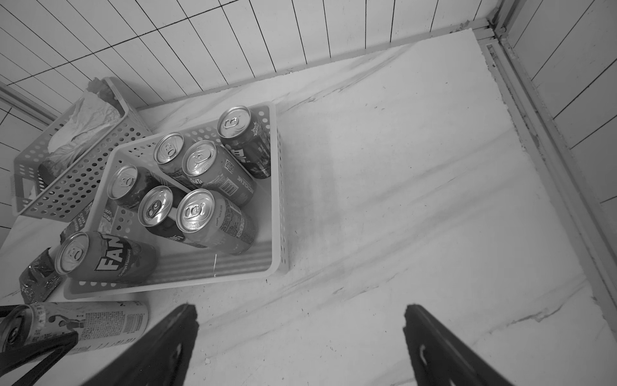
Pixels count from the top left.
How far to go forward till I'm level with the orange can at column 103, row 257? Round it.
17 cm or so.

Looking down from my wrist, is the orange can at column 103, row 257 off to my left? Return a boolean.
true

